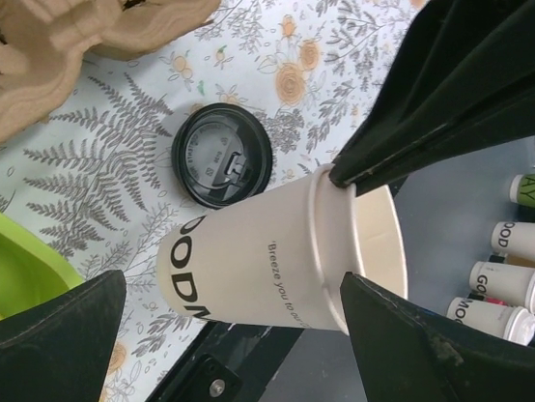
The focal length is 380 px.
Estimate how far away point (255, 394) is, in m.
0.45
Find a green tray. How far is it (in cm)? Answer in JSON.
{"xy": [11, 270], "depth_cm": 26.4}
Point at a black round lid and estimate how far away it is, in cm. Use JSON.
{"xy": [221, 150], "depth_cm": 33.9}
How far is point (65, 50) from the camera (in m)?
0.21
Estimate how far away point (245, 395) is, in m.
0.44
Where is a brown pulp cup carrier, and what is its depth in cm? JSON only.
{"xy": [9, 55], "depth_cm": 22.3}
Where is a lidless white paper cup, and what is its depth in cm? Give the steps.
Position in the image: (526, 241)
Endpoints: (521, 257), (524, 223)
Size in the image = √((524 − 521)² + (257 − 223)²) = 34 px
True size ≈ 6.9 cm
Distance = focal length × true size / size in the image = 380 × 6.9 / 34 = 77.1 cm
